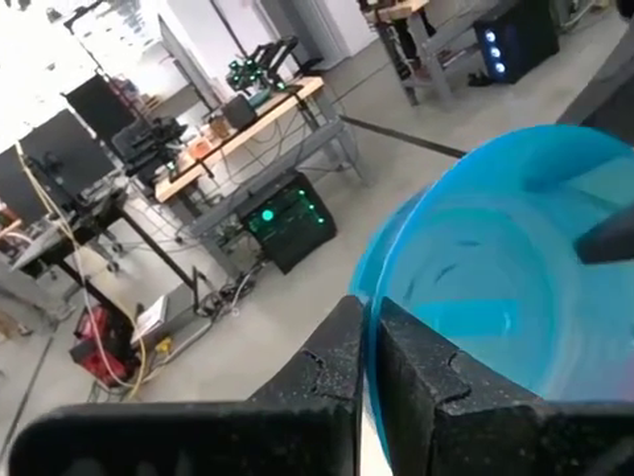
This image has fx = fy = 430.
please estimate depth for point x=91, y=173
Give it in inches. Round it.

103in.

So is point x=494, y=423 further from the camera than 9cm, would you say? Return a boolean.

False

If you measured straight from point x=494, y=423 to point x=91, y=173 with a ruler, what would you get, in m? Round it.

2.94m.

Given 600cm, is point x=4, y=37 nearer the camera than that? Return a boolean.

True

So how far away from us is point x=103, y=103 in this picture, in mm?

3394mm.

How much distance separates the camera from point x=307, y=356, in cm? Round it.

7cm.

